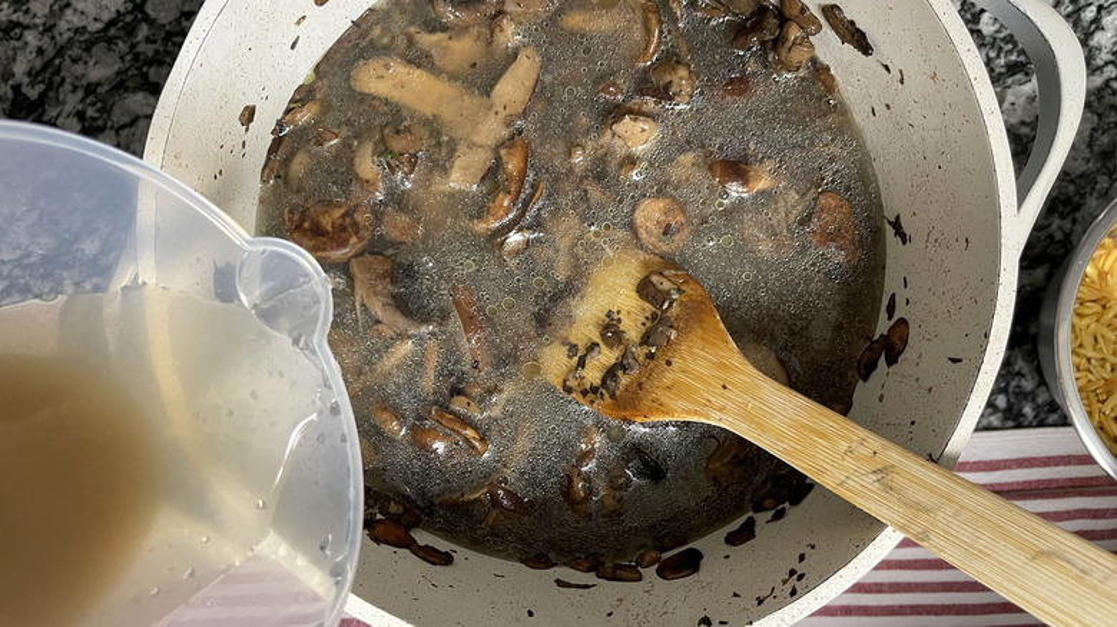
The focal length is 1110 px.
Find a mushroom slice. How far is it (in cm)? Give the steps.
Pixel: (423, 95)
Endpoints: (357, 67), (486, 119)
Size in pixels = sqrt((486 - 357)^2 + (119 - 67)^2) = 139 px
Actual size: about 5.0 cm
Depth = focal length * actual size / size in pixels = 1110 * 5.0 / 139 = 39.9 cm
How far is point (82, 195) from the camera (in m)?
0.311
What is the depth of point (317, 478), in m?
0.314
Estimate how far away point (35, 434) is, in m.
0.298
